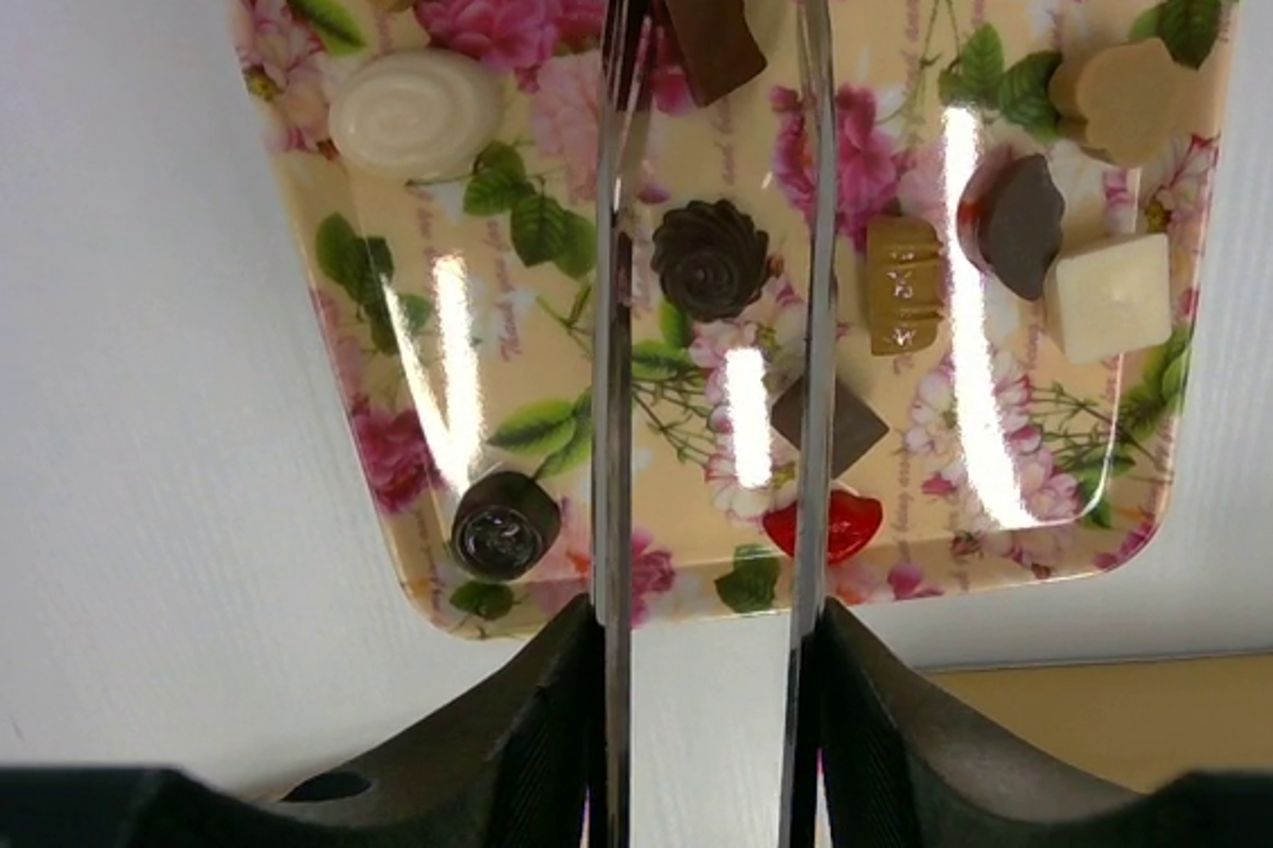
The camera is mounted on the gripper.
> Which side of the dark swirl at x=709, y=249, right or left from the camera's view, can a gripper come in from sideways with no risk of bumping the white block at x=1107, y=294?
Left
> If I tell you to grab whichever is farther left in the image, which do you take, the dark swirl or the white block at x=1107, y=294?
The dark swirl
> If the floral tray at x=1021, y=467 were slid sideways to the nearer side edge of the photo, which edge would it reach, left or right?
Right
